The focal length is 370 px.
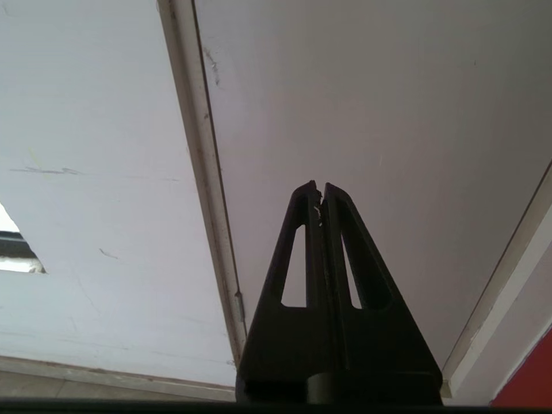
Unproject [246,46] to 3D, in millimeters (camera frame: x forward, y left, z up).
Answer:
(494, 38, 211)

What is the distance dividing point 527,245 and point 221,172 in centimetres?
53.8

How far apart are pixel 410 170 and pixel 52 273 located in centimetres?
78.8

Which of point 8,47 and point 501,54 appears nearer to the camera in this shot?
point 501,54

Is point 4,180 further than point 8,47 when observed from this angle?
Yes

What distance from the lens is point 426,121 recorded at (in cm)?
52.0

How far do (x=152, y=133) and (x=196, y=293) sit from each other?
38.7cm

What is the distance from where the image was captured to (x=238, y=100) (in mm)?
545

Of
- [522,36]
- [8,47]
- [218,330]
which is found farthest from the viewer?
[218,330]

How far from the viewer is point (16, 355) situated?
118.1cm

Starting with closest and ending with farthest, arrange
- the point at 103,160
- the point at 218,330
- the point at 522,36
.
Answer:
the point at 522,36, the point at 103,160, the point at 218,330

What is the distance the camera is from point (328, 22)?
459mm

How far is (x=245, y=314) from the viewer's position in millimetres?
886

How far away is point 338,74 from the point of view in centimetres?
49.8

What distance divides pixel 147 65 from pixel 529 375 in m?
0.910

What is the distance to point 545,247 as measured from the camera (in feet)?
1.938

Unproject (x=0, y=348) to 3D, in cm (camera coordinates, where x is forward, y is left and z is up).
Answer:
(116.9, 84.6, -43.7)

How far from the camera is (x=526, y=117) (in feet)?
1.626

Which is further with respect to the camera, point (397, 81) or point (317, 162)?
point (317, 162)

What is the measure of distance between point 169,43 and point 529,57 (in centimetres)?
44.8

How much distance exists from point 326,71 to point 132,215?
0.429 metres

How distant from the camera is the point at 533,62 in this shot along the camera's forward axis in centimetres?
45.3

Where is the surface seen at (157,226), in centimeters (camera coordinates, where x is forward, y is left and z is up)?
(69.6, 21.7, -3.5)
